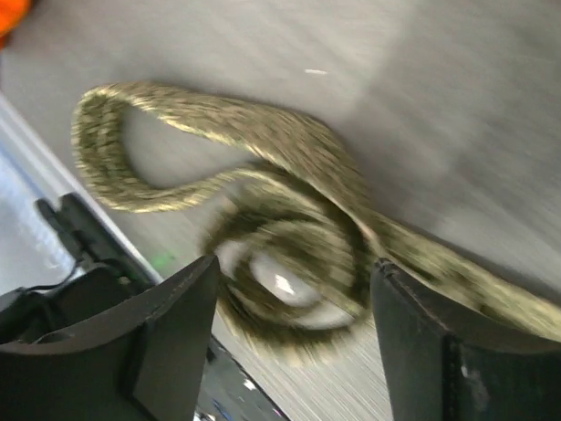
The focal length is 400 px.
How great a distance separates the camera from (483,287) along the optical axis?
0.168 meters

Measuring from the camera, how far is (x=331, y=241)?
0.619 ft

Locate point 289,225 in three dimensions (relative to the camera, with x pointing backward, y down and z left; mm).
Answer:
(-203, 8, -5)

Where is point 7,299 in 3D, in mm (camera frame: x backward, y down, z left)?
(-273, 61, 184)

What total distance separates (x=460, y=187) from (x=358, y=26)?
79 mm

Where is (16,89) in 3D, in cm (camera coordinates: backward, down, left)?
(-35.2, -10.5, 22.8)

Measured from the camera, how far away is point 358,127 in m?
0.178

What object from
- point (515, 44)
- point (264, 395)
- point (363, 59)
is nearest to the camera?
point (515, 44)

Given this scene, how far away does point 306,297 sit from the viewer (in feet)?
0.766

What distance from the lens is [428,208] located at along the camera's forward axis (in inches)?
6.74

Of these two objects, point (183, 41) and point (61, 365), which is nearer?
point (61, 365)

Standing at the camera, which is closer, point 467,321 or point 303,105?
point 467,321

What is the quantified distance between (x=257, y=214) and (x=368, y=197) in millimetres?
64

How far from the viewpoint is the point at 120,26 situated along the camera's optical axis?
0.247 metres

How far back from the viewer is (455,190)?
162 millimetres

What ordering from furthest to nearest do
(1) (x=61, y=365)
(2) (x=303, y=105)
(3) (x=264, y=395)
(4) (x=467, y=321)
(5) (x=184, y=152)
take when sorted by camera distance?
(3) (x=264, y=395) → (5) (x=184, y=152) → (2) (x=303, y=105) → (4) (x=467, y=321) → (1) (x=61, y=365)

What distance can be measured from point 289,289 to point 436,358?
0.545 feet

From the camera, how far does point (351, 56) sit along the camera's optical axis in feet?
0.552

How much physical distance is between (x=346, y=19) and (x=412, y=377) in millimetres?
139

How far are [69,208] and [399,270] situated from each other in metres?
0.325

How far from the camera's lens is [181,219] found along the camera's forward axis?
0.280m

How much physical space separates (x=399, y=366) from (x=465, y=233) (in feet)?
0.266

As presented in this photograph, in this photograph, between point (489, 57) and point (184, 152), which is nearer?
point (489, 57)
